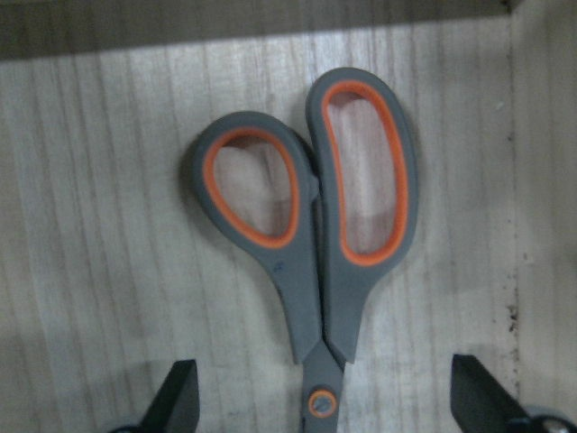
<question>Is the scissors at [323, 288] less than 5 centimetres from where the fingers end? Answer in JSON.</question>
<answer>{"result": true}</answer>
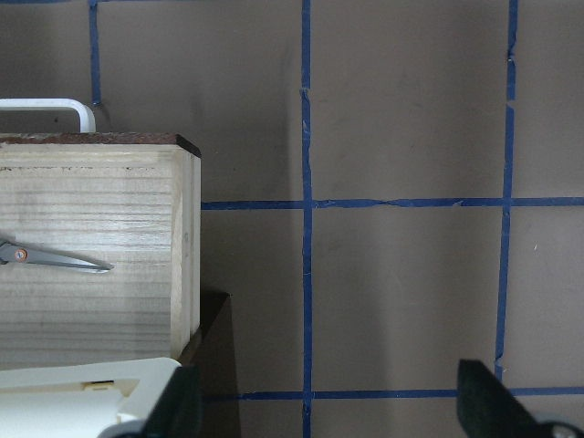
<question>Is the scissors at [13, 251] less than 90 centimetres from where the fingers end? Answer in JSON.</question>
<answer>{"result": true}</answer>
